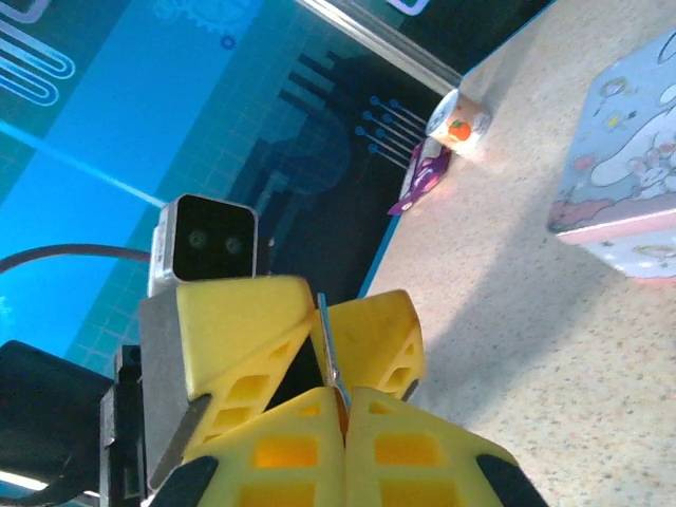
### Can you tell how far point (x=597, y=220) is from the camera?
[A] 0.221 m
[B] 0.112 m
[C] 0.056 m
[A] 0.221 m

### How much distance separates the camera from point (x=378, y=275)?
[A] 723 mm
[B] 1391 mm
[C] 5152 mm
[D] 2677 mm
[A] 723 mm

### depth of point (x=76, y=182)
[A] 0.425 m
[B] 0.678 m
[B] 0.678 m

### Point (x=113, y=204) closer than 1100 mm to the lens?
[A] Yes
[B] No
[A] Yes

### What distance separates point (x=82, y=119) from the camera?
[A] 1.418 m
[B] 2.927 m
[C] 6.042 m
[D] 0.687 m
[D] 0.687 m

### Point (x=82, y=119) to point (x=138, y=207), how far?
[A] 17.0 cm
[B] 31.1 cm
[A] 17.0 cm

